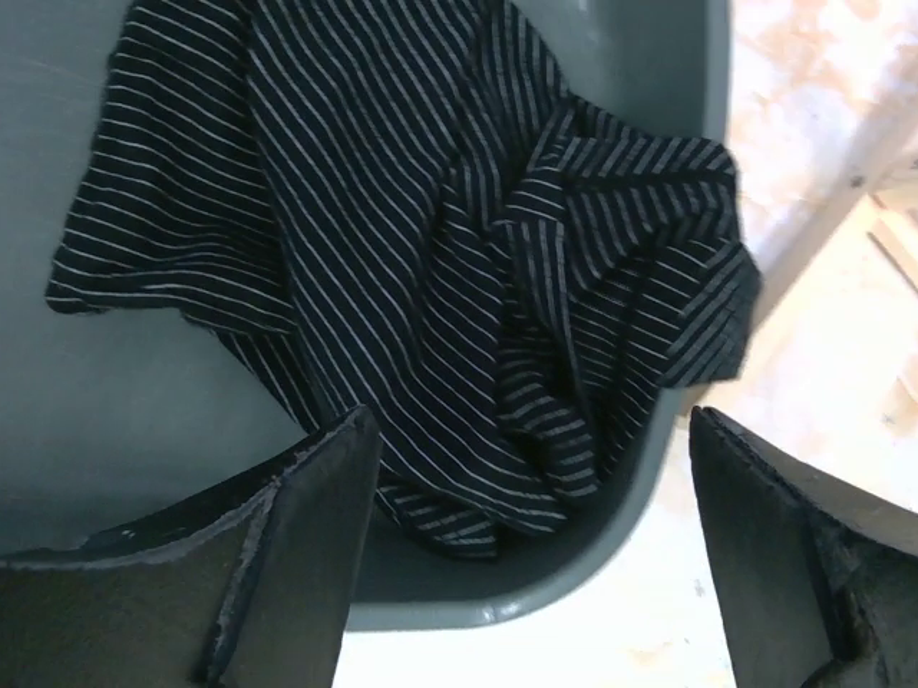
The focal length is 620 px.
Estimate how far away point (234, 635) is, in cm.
7.6
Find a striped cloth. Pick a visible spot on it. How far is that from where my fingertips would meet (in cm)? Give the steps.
Where the fingertips would meet: pixel (533, 424), depth: about 14.9 cm
Striped cloth: pixel (453, 254), depth: about 19.5 cm
Ahead = object depth - fingertip depth = 19.5 - 14.9 = 4.6 cm
Right of the fingertips: about -2.5 cm
Down from the fingertips: about -4.7 cm
Total distance = sqrt(ahead^2 + right^2 + down^2) = sqrt(4.6^2 + (-2.5)^2 + (-4.7)^2) = 7.0 cm
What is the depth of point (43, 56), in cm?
19.7
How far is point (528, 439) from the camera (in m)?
0.19
